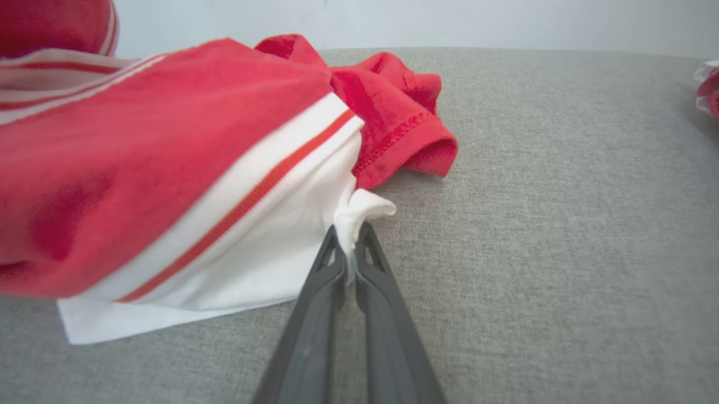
Question: For this image, determine the depth of pixel (181, 201). Use millimeters. Digits only.
Answer: 80

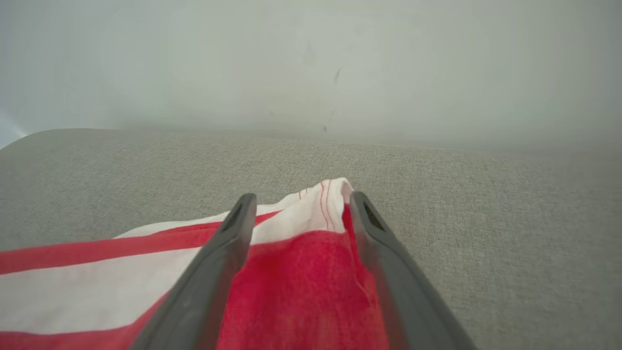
Question: For this image, determine the depth of pixel (183, 44). Use millimeters. Digits only.
Answer: 335

